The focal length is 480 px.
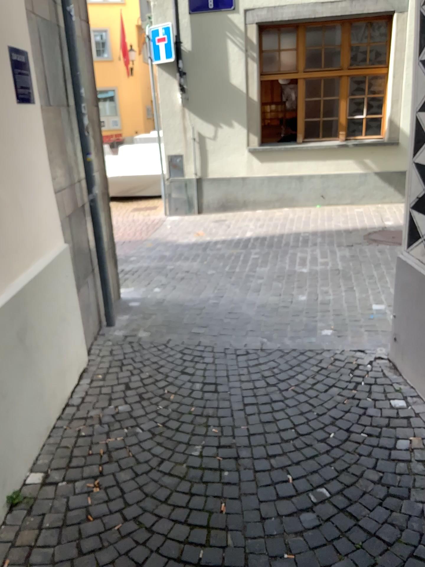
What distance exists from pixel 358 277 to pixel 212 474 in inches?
126

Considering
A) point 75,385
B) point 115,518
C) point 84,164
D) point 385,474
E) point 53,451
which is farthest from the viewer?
point 84,164

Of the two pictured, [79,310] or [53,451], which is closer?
[53,451]

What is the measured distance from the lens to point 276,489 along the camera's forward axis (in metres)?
2.15

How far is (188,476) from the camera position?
2.24 m

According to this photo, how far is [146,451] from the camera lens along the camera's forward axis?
2418 mm

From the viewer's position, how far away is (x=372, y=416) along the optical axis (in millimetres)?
2619

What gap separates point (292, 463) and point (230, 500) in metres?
0.39

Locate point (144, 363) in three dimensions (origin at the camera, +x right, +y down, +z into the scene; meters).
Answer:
(-0.48, 0.61, 3.38)

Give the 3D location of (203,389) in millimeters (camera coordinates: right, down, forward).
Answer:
(-50, 711, 3016)

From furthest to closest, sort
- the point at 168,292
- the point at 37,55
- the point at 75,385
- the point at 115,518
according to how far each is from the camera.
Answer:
1. the point at 168,292
2. the point at 75,385
3. the point at 37,55
4. the point at 115,518

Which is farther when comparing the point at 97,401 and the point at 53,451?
the point at 97,401

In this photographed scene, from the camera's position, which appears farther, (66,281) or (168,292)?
(168,292)

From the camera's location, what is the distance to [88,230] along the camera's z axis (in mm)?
3762

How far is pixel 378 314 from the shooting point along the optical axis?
401 centimetres

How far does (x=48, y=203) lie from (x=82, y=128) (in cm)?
90

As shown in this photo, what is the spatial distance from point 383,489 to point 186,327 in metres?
2.18

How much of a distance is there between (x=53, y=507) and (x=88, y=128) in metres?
2.63

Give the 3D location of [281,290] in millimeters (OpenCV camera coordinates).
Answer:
(693, 128, 4754)

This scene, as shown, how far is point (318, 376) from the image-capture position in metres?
3.09

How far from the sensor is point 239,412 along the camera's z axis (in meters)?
2.76

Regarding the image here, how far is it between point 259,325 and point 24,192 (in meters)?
2.17

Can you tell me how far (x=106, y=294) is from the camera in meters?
4.21
